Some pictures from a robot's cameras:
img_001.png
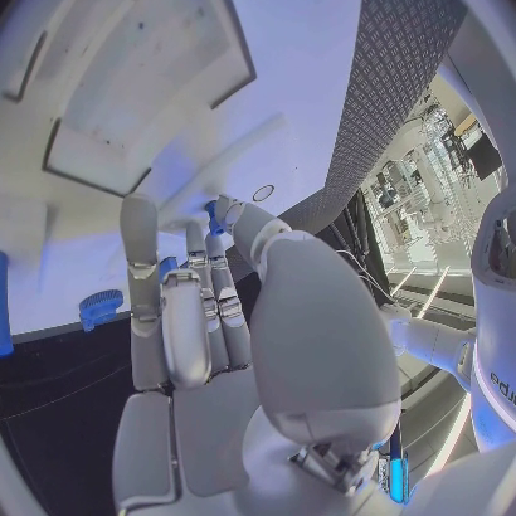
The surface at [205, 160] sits 0.09m from the camera.
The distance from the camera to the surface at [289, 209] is 0.25m.
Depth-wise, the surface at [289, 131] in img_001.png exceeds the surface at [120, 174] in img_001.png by 0.05m.
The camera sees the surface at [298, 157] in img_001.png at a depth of 0.14m.
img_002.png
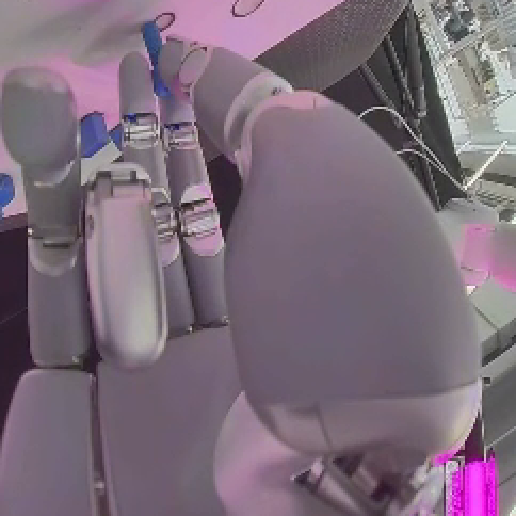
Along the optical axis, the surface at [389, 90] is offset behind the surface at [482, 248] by 0.23m.
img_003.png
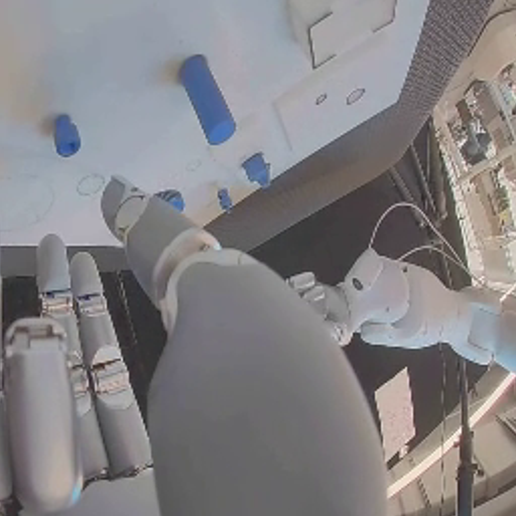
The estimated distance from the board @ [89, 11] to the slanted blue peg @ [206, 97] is 0.06m.
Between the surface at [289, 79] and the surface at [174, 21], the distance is 0.11m.
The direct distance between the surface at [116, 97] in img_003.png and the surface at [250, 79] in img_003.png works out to 0.10m.
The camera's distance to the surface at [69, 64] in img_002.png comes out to 0.10m.
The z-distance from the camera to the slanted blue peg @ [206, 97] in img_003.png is 0.13m.
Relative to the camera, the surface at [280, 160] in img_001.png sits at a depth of 0.13m.
